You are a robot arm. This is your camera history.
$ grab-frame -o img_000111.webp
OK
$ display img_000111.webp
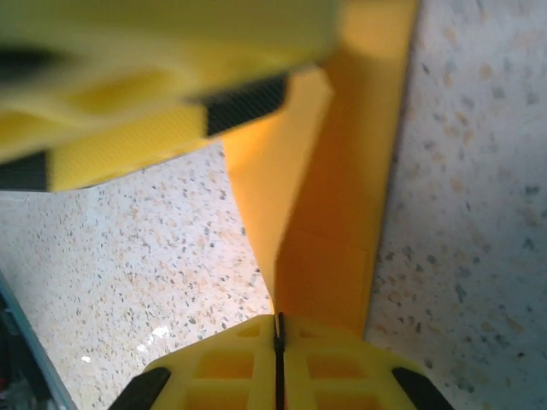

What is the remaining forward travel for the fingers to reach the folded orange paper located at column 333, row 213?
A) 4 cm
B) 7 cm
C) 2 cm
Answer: C) 2 cm
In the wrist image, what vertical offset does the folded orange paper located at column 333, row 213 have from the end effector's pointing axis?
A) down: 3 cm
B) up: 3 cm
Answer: B) up: 3 cm
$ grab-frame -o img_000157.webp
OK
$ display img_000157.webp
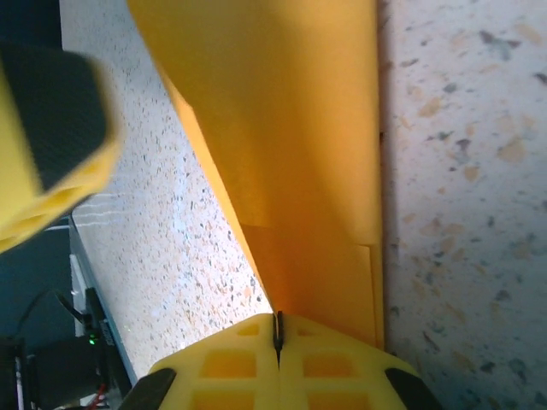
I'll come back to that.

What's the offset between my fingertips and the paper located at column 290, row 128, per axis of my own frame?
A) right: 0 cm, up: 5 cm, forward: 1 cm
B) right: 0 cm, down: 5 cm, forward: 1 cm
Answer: A) right: 0 cm, up: 5 cm, forward: 1 cm
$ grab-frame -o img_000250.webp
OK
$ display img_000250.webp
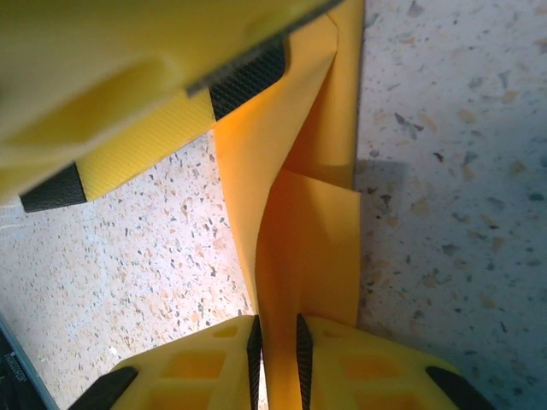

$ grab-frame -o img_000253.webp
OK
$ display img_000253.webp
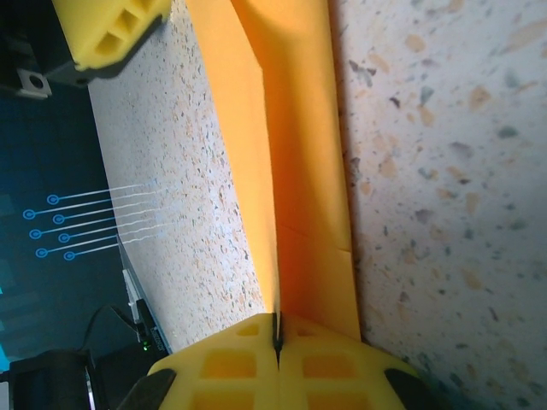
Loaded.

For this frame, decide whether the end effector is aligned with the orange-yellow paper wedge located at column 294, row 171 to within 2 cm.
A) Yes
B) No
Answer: B) No
